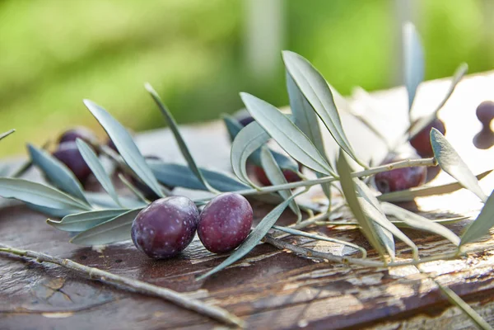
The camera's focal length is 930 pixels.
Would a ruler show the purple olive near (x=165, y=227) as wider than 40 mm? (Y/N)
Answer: N
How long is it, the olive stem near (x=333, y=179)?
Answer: around 78 mm
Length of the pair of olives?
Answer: around 39 mm
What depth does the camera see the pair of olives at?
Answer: around 299 mm
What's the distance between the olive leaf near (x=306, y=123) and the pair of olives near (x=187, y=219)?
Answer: around 60 mm
